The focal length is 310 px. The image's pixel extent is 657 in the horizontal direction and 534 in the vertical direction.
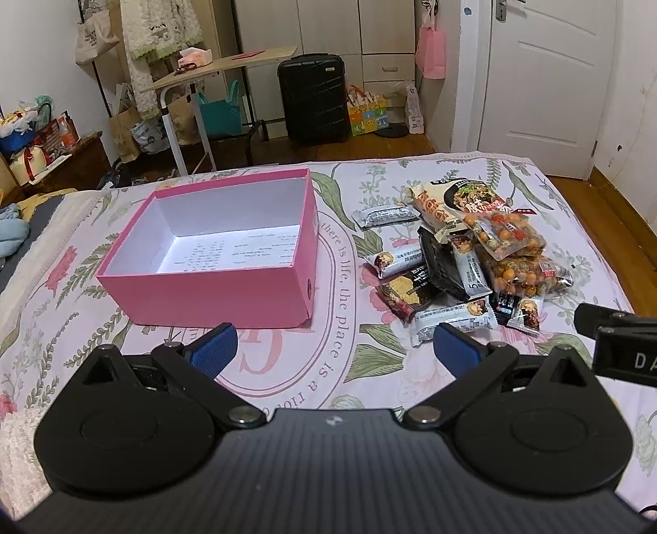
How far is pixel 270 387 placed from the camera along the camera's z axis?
319mm

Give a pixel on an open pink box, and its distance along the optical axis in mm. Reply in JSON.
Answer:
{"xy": [214, 294], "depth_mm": 333}

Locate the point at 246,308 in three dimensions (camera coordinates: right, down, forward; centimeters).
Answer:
(-10.1, 6.4, 35.0)

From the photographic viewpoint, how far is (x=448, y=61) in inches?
47.57

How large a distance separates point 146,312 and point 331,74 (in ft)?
5.077

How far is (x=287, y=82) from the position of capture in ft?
4.849

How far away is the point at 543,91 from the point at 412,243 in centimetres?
137.8

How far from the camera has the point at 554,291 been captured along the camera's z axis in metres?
0.354

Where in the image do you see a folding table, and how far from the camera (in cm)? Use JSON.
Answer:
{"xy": [222, 66], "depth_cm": 90.6}

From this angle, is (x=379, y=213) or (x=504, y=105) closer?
(x=379, y=213)

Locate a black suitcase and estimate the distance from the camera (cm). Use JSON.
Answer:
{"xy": [314, 99], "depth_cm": 156.6}

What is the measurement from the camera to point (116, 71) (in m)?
1.355

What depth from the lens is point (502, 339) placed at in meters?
0.333

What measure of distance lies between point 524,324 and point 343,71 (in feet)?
5.255

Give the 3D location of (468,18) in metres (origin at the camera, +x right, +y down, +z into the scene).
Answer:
(0.589, -1.022, 0.938)

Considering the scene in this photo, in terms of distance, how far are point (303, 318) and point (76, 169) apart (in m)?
1.347

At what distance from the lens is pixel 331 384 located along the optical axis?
31.8cm

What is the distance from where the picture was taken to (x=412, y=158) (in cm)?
69.8

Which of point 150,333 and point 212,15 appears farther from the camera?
point 212,15

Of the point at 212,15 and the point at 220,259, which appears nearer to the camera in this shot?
the point at 220,259
